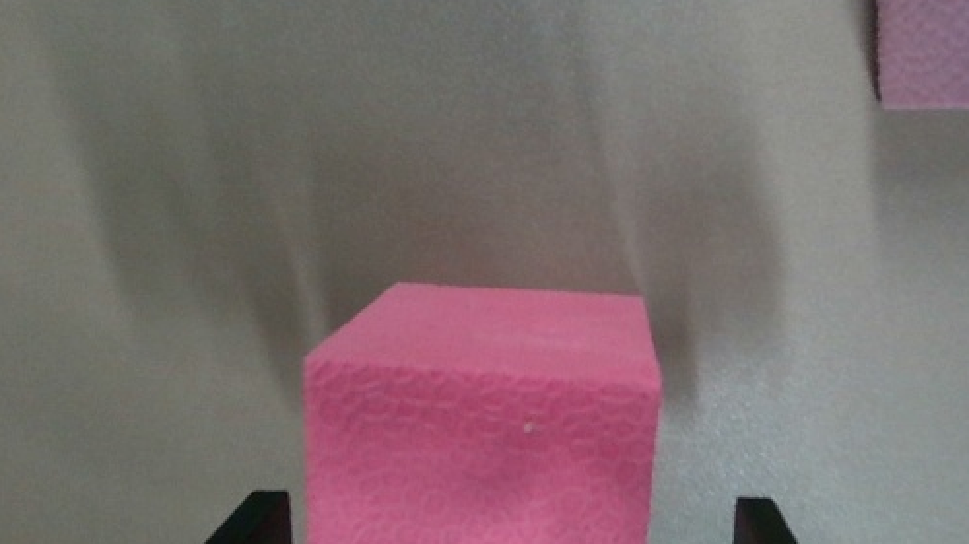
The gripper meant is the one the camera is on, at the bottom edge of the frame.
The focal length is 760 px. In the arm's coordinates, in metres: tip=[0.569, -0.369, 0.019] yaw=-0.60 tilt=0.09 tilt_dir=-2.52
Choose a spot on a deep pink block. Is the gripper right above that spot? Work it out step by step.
Deep pink block: pixel (484, 488)
Going straight down, the gripper lands at: (514, 536)
Offset right in the picture ≈ 0.000 m
Offset up in the picture ≈ 0.029 m
Picture right, in the arm's axes = (cos(yaw), sin(yaw)) = (cos(-0.60), sin(-0.60)) = (0.825, -0.565)
Picture up, in the arm's axes = (-sin(yaw), cos(yaw)) = (0.565, 0.825)
Move = offset right × picture right + offset up × picture up = 0.000 × (0.825, -0.565) + 0.029 × (0.565, 0.825) = (0.016, 0.024) m
Goal = tip + move = (0.569, -0.369) + (0.016, 0.024) = (0.585, -0.345) m
Distance to move = √(0.016² + 0.024²) = 0.029 m
Lined up (within 0.02 m)? 0.029 ≥ 0.02, so no
